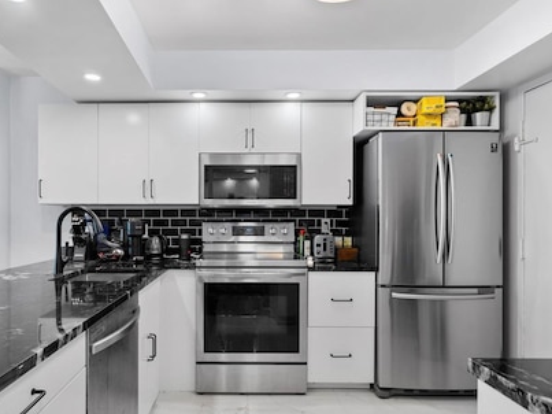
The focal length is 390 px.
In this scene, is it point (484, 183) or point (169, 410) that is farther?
point (484, 183)

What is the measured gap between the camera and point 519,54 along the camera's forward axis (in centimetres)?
243

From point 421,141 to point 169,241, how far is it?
2165mm

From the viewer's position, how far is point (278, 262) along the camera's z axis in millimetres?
2882

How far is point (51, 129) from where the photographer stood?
3004mm

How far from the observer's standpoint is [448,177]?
2.93 meters

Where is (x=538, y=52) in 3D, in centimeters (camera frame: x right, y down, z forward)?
(148, -88, 242)

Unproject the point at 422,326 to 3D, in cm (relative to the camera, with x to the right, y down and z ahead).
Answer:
(103, 86, 289)

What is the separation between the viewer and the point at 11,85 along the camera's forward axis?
334 centimetres

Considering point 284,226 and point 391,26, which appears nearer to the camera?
point 391,26

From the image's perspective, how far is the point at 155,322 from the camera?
99.5 inches

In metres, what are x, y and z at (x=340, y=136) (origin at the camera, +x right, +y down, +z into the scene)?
(0.50, -0.56, 3.20)

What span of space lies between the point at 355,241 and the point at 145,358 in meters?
1.94

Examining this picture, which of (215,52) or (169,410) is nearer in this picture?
(169,410)

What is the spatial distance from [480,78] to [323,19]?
1.16 meters

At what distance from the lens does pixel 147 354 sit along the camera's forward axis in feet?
7.30

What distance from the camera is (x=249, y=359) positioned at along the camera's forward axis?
2791mm

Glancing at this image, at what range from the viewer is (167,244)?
334cm

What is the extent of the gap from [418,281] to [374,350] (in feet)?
1.95

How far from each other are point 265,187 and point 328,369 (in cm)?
145

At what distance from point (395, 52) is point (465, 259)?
1601mm
